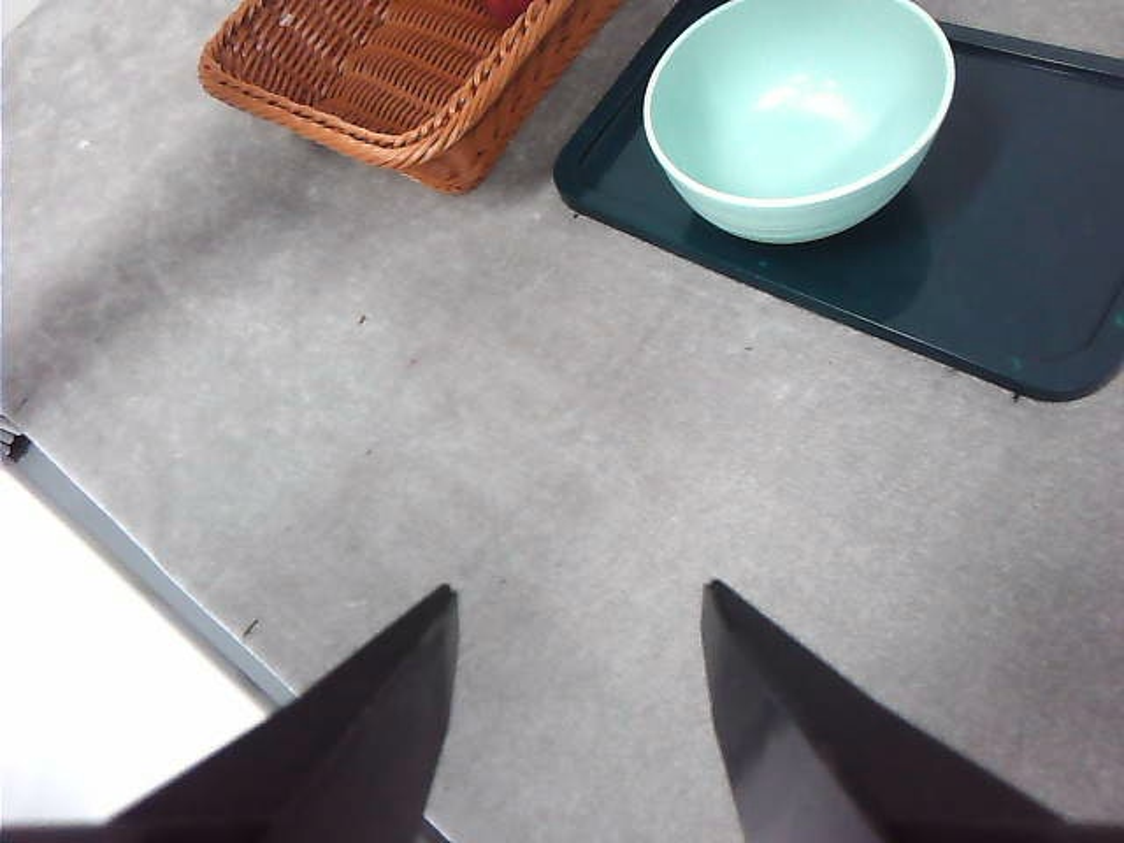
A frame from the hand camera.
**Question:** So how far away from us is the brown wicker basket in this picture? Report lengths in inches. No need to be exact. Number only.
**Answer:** 18

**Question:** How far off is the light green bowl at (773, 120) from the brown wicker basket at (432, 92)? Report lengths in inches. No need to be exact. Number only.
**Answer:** 8

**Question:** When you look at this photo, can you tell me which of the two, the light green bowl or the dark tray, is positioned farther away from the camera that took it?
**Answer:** light green bowl

